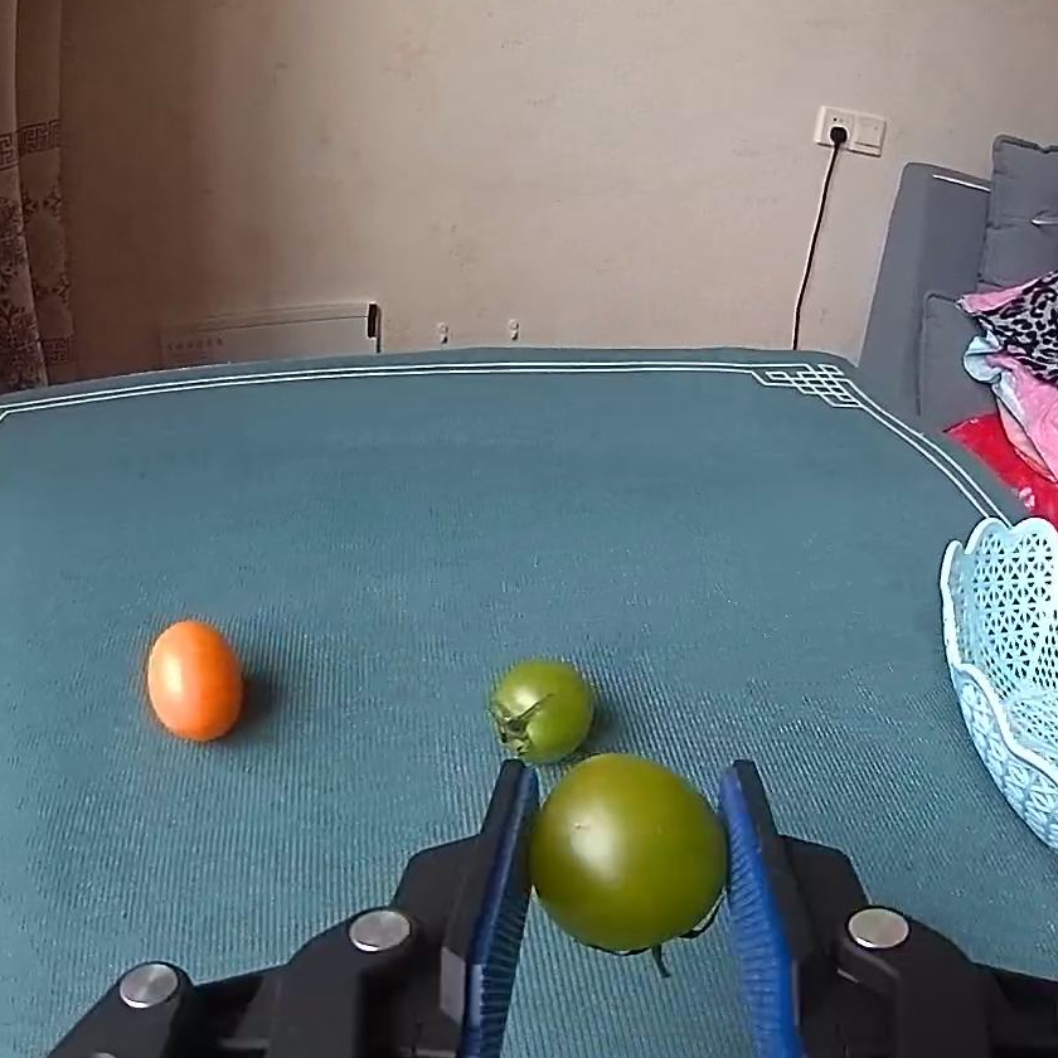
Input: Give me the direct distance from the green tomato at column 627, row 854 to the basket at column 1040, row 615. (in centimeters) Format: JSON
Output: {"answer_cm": 30.7}
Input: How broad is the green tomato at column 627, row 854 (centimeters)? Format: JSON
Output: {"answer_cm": 2.9}
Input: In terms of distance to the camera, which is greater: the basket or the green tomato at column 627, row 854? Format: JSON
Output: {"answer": "basket"}
